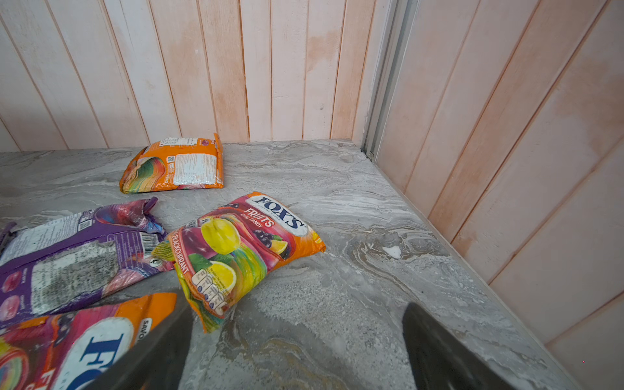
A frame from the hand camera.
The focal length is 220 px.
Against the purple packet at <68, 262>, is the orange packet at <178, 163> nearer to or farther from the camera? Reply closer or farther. farther
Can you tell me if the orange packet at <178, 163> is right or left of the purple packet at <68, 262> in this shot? right
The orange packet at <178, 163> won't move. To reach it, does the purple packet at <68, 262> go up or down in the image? up
